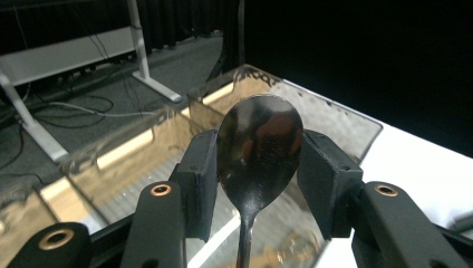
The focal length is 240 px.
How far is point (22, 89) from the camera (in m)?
1.450
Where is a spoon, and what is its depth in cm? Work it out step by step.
Location: (260, 132)
Edge pixels: (220, 181), (288, 181)
Apparent span = 288 − 220 = 68 px
Physical span ≈ 2.8 cm
Distance from the camera = focal length × physical span / apparent span = 240 × 2.8 / 68 = 9.9 cm
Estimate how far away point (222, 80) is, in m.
0.430
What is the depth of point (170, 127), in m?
0.363
